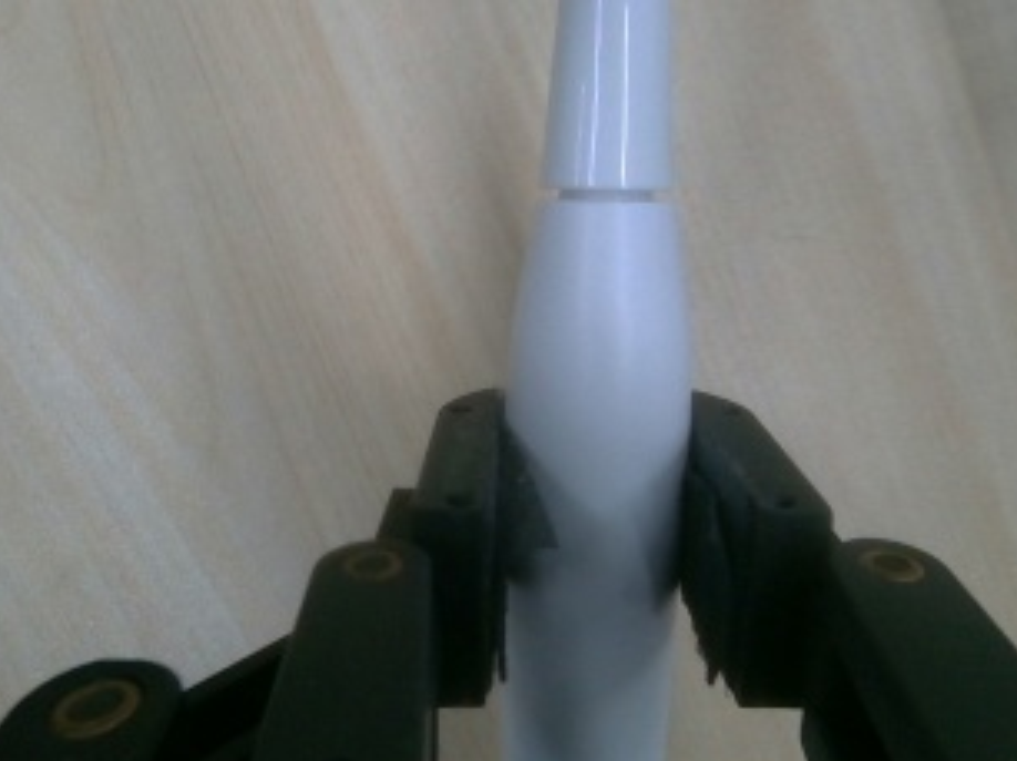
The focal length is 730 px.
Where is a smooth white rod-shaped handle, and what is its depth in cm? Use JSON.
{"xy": [606, 117], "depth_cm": 7.8}
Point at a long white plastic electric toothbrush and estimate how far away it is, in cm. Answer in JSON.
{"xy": [596, 383], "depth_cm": 8.3}
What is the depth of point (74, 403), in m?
0.127
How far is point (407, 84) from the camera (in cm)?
12.4
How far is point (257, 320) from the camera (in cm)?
12.7
